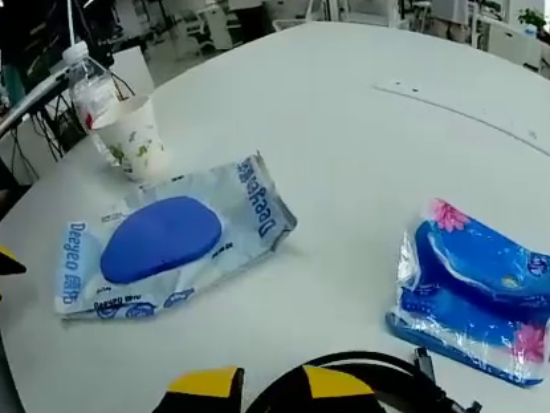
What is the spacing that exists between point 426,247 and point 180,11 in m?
5.09

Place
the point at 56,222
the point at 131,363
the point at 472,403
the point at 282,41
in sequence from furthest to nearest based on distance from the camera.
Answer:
the point at 282,41 → the point at 56,222 → the point at 131,363 → the point at 472,403

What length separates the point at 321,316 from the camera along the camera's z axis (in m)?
0.16

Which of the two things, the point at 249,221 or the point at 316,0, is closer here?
the point at 249,221

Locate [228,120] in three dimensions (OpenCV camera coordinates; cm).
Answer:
(-6.1, -11.6, 36.0)

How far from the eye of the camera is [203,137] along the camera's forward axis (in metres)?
0.34

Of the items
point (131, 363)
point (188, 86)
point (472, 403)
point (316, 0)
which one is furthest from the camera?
point (316, 0)

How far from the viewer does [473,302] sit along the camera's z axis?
137 mm

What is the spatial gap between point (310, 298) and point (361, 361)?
5.3 cm

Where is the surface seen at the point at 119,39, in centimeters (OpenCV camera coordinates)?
(-264.9, -303.6, 373.8)

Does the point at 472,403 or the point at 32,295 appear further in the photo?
the point at 32,295

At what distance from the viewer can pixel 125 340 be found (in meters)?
0.16

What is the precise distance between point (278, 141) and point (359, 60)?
32.4cm

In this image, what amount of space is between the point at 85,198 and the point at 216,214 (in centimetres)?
20.9

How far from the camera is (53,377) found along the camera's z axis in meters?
0.14

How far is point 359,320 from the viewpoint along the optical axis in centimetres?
15.5

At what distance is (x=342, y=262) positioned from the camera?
18.6 cm

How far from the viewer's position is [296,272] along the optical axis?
0.18m

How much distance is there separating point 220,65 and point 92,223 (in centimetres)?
48.4

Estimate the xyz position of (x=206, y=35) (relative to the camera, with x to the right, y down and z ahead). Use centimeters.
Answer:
(-98.3, -258.4, 353.6)

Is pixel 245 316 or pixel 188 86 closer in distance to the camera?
pixel 245 316

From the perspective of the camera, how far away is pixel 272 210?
0.20m

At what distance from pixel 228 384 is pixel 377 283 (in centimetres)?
12.3
